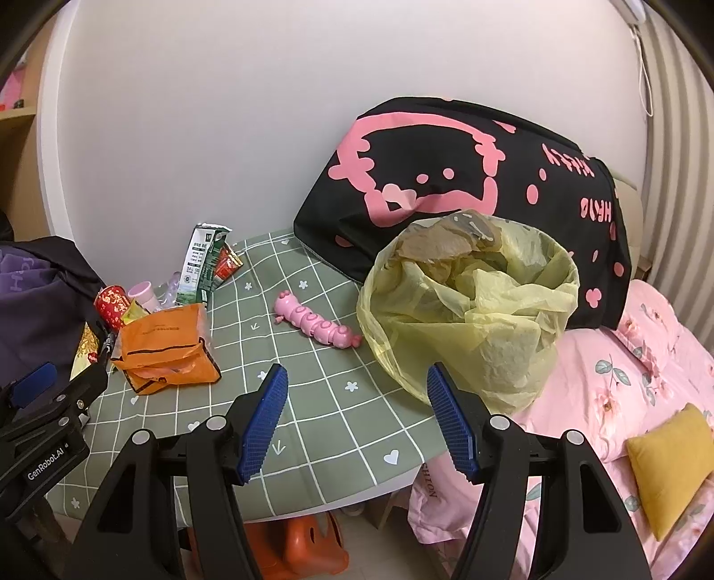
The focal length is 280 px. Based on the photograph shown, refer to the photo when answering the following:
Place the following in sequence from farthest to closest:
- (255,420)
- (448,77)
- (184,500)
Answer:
(448,77) > (184,500) > (255,420)

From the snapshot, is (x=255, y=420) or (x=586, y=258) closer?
(x=255, y=420)

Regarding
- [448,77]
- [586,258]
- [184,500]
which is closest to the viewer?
[184,500]

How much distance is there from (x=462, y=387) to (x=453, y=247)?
14.3 cm

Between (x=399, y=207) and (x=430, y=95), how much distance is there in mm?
282

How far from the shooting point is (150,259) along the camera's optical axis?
43.1 cm

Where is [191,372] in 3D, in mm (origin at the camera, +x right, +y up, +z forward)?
(-186, -84, 263)

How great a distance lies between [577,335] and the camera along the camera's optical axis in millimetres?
543

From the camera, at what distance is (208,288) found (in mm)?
415

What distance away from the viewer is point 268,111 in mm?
375

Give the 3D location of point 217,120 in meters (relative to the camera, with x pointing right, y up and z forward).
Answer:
(-0.237, 0.302, 0.352)

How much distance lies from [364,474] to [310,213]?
1.191 ft

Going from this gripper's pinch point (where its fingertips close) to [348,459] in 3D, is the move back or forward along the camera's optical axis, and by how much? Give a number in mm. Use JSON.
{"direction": "forward", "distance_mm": 94}

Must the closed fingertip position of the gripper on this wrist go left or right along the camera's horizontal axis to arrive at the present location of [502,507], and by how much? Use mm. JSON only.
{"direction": "right", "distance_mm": 32}

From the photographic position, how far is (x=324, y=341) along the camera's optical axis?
34.8 centimetres

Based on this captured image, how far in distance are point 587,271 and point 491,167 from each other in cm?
52.8

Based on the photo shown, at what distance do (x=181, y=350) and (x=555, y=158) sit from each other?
82.3 cm

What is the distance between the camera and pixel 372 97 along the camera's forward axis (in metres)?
0.41

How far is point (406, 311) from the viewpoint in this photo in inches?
10.35

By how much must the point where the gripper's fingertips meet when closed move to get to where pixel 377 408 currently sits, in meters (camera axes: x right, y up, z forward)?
(0.020, -0.079, 0.144)

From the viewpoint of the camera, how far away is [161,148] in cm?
33.7

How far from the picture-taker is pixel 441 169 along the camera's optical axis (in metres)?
0.40

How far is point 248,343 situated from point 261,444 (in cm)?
30.0

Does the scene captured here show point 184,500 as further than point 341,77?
No

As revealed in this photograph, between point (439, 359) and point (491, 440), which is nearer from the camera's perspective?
point (491, 440)

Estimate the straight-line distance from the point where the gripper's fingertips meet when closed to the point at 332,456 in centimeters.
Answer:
14.9

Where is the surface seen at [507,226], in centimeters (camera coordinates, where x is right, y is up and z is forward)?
(19.8, 9.4, 31.6)
